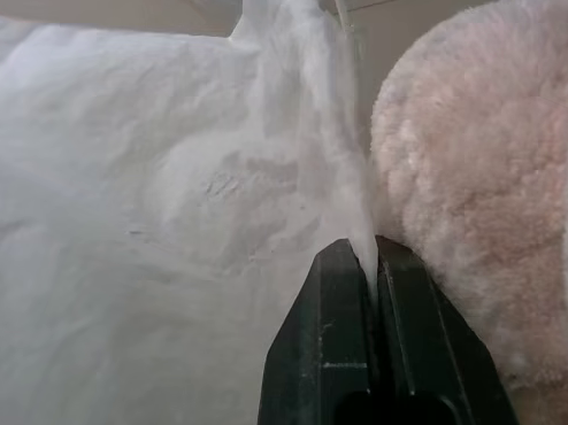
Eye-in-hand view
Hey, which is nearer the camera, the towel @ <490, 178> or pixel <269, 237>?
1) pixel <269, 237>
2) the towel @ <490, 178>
2) the towel @ <490, 178>
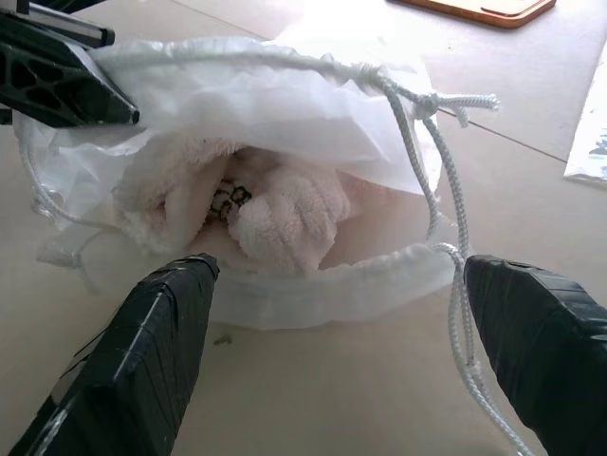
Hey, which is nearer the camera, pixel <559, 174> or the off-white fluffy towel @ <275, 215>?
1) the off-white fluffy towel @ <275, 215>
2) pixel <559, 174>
1) the off-white fluffy towel @ <275, 215>
